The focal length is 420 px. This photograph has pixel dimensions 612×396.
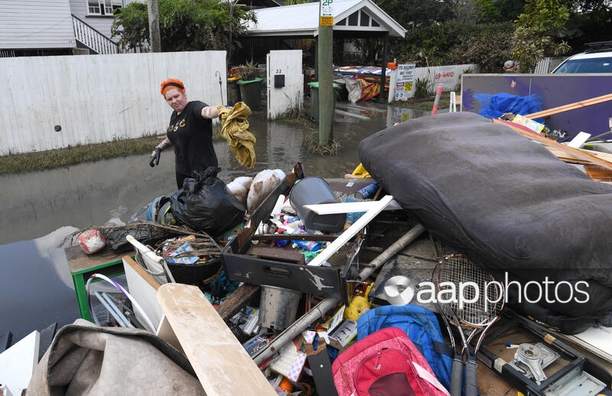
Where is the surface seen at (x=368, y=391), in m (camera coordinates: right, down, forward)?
(0.27, 0.85, 1.82)

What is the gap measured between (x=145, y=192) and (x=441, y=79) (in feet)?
41.5

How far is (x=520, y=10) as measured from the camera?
19562 mm

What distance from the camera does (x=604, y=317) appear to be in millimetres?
2174

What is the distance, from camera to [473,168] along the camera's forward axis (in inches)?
97.8

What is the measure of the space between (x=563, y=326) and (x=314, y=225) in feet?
5.01

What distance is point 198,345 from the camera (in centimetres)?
136

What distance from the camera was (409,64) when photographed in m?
13.5

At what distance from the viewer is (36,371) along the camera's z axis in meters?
1.42

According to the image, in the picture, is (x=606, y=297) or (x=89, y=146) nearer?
(x=606, y=297)

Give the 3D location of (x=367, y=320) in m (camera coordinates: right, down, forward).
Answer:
(0.33, 0.66, 2.24)

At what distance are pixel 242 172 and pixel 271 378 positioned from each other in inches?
186

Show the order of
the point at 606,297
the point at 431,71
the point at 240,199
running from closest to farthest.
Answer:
1. the point at 606,297
2. the point at 240,199
3. the point at 431,71

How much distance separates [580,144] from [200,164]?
387cm

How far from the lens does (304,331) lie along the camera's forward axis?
2.32m

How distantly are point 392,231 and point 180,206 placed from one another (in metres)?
1.58

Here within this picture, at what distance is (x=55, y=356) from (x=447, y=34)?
70.2ft

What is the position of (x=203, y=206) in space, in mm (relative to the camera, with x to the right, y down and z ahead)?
(-728, 63, 2967)

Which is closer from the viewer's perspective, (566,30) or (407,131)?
(407,131)

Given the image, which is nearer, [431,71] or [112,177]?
[112,177]

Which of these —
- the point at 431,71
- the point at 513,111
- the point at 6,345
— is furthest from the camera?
the point at 431,71

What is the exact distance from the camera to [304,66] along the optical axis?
16484 mm

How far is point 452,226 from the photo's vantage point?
7.59ft
